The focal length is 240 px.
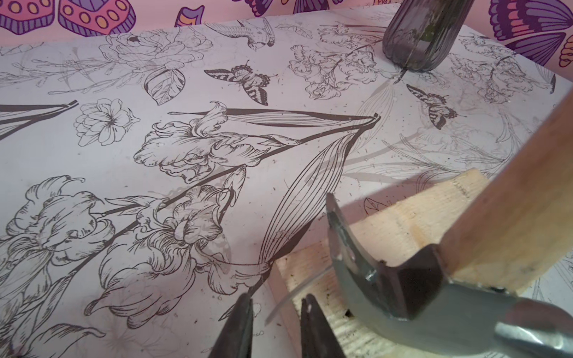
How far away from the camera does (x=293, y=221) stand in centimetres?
20.4

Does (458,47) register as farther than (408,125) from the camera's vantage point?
Yes

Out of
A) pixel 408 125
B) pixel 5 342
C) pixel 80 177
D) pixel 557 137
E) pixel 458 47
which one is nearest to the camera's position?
pixel 557 137

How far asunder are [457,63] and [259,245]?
490mm

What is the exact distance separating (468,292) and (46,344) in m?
0.215

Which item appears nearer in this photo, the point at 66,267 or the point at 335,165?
the point at 66,267

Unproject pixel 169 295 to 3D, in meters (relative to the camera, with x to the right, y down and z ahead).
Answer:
(-0.078, 0.072, 0.158)

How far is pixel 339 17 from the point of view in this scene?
48.4cm

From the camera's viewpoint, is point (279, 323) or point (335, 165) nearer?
point (279, 323)

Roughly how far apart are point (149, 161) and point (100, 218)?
5.9cm

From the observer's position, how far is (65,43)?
291 mm

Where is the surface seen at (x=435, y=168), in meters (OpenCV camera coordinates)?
(0.166, -0.011, 0.272)

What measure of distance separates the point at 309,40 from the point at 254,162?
276 millimetres

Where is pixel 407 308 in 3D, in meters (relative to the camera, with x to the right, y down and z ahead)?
(0.052, 0.052, 0.107)

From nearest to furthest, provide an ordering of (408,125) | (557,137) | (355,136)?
(557,137) < (355,136) < (408,125)

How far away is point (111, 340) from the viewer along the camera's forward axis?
14.0 centimetres

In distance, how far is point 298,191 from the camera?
22.3 cm

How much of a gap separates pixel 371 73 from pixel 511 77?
28.9 centimetres

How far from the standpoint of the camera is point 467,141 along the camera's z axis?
31.1 centimetres

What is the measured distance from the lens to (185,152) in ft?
0.741

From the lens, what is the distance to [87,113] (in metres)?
0.232

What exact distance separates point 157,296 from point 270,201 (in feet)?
0.343

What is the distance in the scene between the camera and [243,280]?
171 mm
